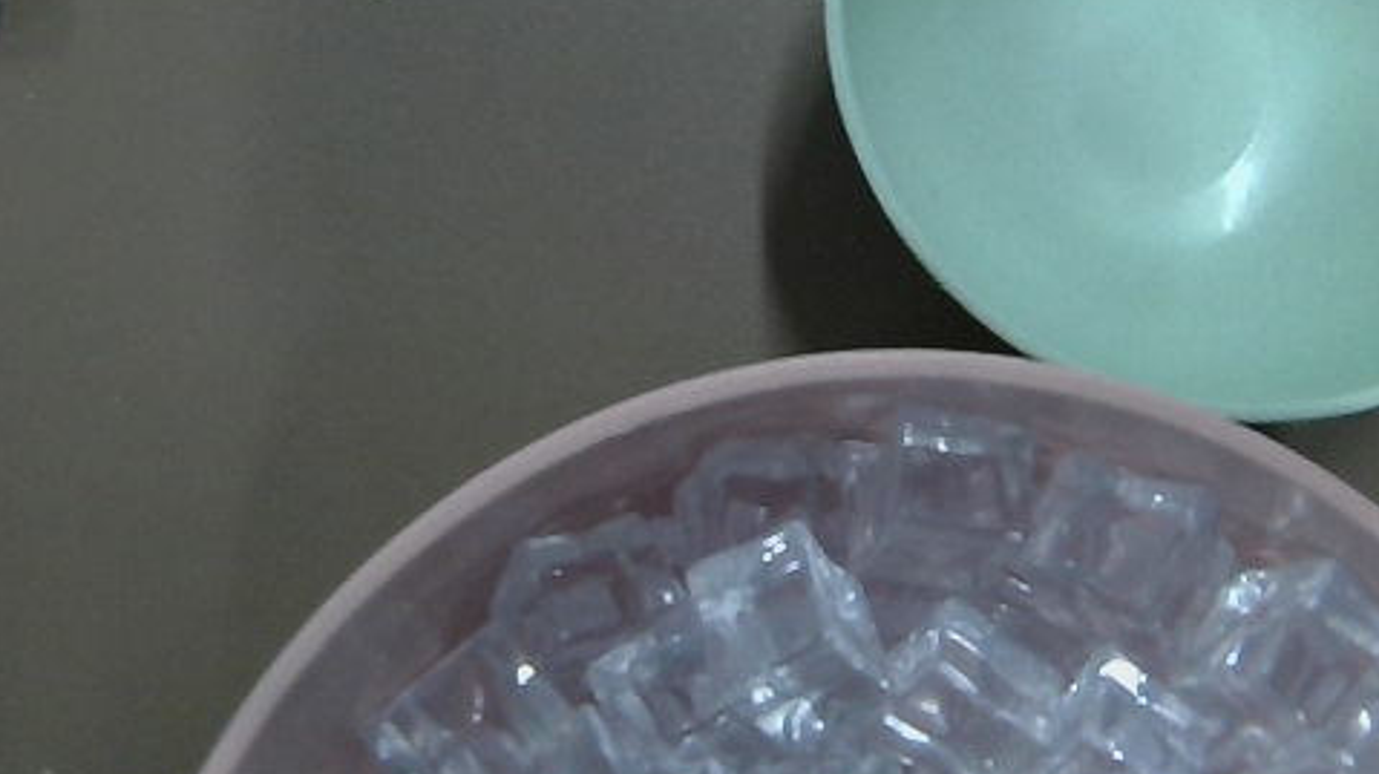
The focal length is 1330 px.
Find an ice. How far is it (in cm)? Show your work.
Location: (577, 594)
Endpoints: (518, 651), (654, 522)
Size in the image = √((654 − 518)² + (651 − 522)²) = 187 px
True size ≈ 2.9 cm
Depth = focal length × true size ÷ size in the image = 1330 × 2.9 ÷ 187 = 20.6 cm
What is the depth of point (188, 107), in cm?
27.0
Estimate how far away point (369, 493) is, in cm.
26.3
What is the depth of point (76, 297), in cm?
26.6
